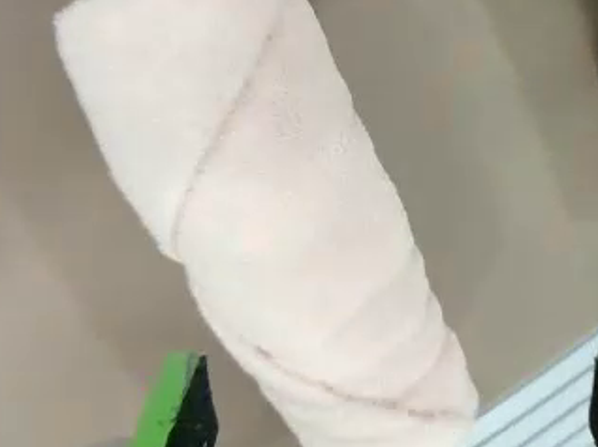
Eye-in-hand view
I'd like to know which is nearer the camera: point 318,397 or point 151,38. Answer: point 151,38
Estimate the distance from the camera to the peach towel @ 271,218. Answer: 19.6cm
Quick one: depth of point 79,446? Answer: 27.7cm
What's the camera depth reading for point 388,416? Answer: 23.2cm
